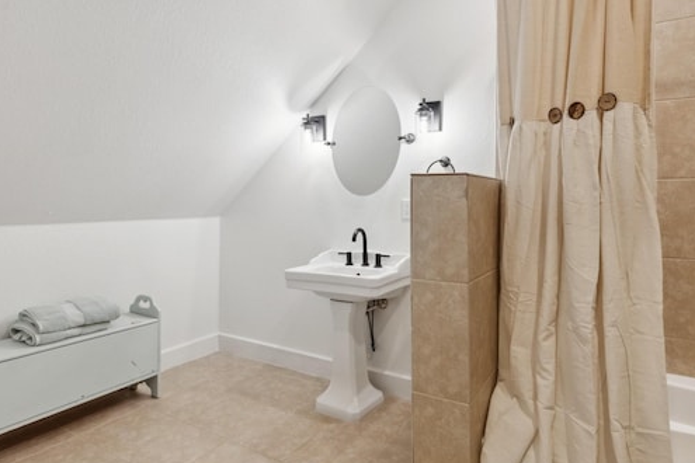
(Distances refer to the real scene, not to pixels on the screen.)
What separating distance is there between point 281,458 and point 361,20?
90.7 inches

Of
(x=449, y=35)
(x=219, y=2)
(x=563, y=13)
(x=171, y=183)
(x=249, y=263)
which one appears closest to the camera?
(x=563, y=13)

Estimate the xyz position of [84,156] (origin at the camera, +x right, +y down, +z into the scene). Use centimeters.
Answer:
(-128, -37, 218)

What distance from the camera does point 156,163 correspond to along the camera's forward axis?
2496 millimetres

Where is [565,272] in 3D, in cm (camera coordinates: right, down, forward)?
(67, 13, 128)

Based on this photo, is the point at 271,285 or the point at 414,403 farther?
the point at 271,285

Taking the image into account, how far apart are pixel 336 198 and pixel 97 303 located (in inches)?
56.7

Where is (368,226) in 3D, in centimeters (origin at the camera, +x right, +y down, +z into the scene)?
(14, -3, 264)

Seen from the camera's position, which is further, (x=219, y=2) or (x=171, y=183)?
(x=171, y=183)

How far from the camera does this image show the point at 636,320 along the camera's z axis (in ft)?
4.02

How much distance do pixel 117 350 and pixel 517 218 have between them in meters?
2.19

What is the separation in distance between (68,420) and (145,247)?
105 cm

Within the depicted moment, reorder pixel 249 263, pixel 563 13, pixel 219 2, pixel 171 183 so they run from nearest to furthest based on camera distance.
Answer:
pixel 563 13, pixel 219 2, pixel 171 183, pixel 249 263

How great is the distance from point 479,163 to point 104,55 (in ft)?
5.87

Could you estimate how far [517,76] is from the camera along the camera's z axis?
4.51 ft

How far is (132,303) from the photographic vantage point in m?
2.86

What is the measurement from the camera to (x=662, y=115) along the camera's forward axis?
171 cm

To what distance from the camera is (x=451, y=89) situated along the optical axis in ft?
7.54

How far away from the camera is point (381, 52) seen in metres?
2.54

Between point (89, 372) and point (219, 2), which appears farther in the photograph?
point (89, 372)

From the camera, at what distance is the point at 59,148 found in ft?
6.77

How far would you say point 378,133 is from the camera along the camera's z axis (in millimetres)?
2583

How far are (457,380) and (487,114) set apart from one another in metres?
1.44
